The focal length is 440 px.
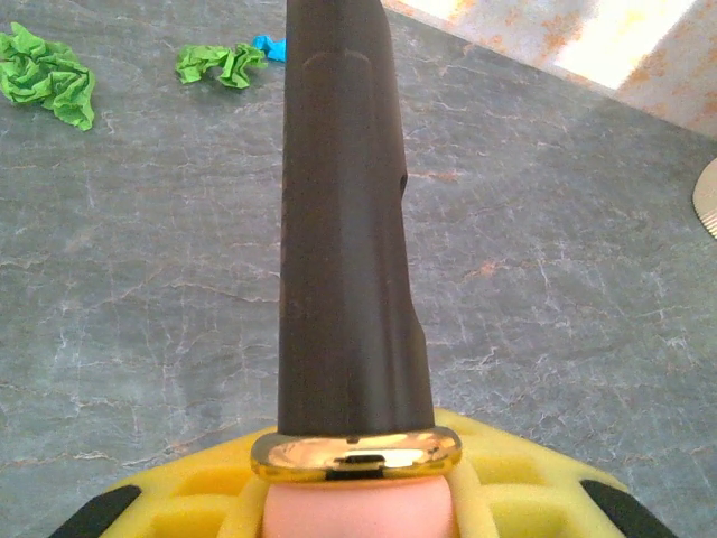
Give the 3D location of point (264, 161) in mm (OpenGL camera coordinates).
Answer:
(-71, 87, -354)

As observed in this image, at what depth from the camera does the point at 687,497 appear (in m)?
0.333

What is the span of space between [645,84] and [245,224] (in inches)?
25.03

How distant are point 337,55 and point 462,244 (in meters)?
0.321

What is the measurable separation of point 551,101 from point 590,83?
4.78 inches

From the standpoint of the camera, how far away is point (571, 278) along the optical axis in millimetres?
407

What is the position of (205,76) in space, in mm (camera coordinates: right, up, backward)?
(-127, 166, -377)

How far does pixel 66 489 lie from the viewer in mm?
215

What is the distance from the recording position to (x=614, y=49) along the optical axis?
0.593m

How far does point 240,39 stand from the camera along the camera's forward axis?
0.415m

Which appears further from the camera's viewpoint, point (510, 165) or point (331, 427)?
point (510, 165)

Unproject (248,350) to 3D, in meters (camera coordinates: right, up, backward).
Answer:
(-0.066, -0.050, -0.278)

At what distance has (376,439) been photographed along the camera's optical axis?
55 millimetres

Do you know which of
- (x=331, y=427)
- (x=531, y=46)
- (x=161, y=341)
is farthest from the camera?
(x=531, y=46)

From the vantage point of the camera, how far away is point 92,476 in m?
0.221

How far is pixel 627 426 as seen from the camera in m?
0.347

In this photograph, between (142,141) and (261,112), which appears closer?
(142,141)

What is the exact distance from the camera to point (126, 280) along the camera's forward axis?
273 millimetres

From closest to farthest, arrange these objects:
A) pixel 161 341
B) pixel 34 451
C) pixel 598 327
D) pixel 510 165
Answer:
pixel 34 451, pixel 161 341, pixel 598 327, pixel 510 165

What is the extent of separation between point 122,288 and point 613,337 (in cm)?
39.5

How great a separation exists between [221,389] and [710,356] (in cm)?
45.1

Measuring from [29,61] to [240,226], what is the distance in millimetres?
177

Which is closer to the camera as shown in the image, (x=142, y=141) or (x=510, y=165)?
(x=142, y=141)
